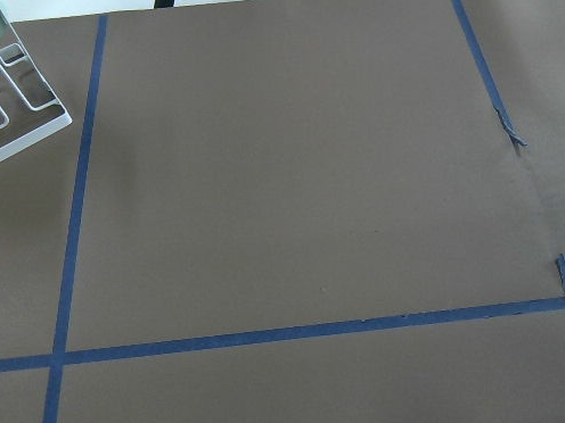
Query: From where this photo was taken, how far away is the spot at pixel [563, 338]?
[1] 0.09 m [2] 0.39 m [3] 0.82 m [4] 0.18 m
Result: [2]
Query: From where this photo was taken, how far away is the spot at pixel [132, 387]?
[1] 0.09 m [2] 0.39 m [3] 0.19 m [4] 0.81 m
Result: [2]
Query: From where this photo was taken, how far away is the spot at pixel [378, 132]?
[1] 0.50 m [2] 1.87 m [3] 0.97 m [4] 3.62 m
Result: [1]
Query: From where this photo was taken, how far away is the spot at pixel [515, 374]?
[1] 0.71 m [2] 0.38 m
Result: [2]
